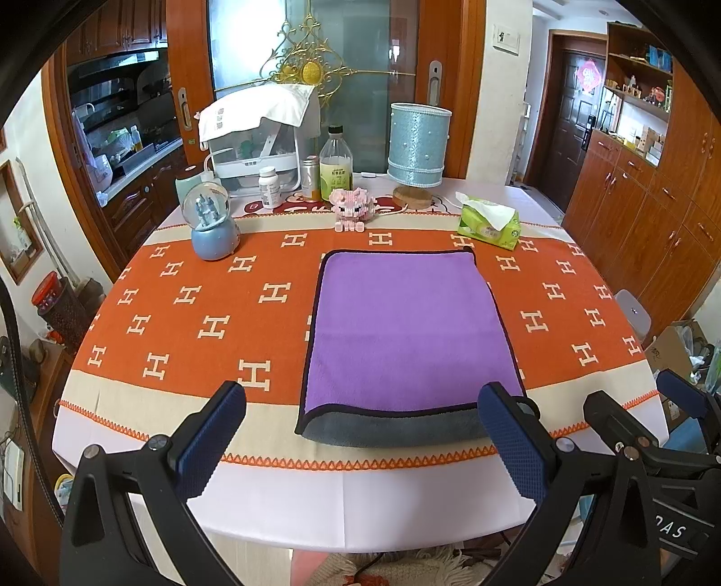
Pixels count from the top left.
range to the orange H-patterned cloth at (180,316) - 41 centimetres.
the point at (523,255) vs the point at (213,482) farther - The point at (523,255).
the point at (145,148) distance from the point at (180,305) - 165 centimetres.
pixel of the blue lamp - (418,144)
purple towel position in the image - (406,329)
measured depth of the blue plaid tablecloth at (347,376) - Not visible.
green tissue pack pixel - (489,223)
